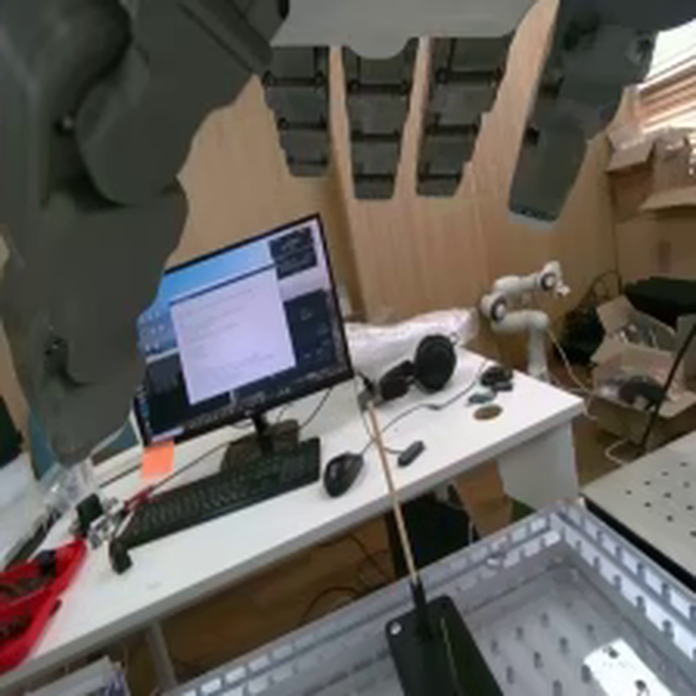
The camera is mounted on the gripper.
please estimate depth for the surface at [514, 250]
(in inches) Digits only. 112.4
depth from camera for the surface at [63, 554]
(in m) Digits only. 0.871
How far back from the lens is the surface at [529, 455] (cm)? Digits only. 82.0
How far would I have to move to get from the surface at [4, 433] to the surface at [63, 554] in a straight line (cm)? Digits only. 46.6
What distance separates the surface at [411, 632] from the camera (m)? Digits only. 0.391
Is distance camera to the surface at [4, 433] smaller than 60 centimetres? no
